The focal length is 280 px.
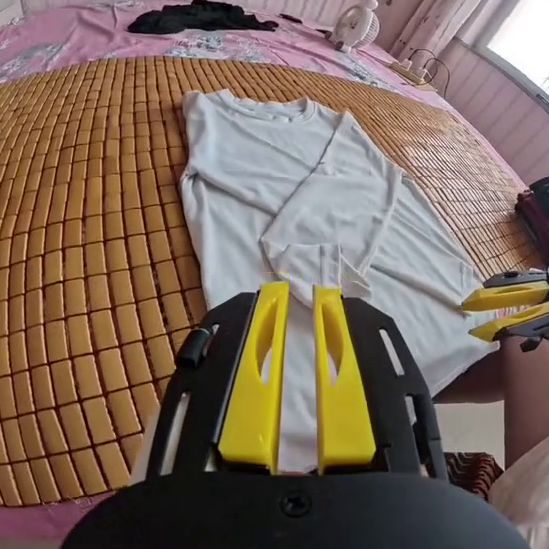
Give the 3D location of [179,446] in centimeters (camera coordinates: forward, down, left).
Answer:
(6.1, 4.3, 2.5)

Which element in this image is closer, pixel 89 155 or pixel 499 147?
pixel 89 155

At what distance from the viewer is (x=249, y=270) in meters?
0.352

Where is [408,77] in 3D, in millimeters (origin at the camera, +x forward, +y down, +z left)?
(1269, -1142, -733)

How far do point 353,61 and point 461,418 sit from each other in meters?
1.761

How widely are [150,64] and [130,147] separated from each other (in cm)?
39.8

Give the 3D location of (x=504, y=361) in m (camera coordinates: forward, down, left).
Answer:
(0.443, 0.180, -0.473)

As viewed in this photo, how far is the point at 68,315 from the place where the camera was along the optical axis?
261 mm

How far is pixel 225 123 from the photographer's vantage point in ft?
1.623

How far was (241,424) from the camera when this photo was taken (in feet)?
0.218

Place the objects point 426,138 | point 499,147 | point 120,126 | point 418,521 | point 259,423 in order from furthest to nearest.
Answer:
point 499,147 → point 426,138 → point 120,126 → point 259,423 → point 418,521

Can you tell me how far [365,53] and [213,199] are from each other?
162.1 cm

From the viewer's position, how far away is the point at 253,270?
1.158ft

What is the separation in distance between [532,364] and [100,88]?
3.478 feet

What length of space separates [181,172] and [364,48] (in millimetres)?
1716

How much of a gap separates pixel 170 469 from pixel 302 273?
325mm

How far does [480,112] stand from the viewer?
1.492 meters

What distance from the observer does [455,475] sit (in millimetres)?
320

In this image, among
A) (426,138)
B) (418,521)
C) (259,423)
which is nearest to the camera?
(418,521)

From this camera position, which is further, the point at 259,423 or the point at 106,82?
the point at 106,82

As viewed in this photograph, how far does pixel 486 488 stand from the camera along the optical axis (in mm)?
264

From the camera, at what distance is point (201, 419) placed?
67 mm
